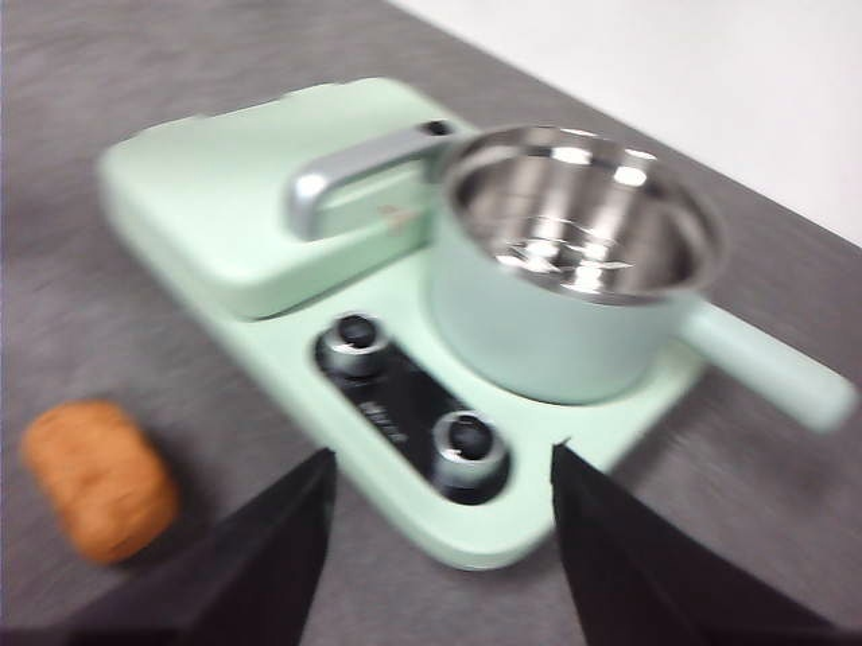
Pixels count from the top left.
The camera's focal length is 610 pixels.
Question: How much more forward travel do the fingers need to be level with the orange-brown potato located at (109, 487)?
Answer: Estimated 130 millimetres.

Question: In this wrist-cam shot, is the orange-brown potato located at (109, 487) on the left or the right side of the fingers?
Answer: My answer: left.

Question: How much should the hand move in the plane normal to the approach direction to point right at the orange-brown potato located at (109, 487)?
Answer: The gripper should go 153 millimetres to the left and 101 millimetres down.

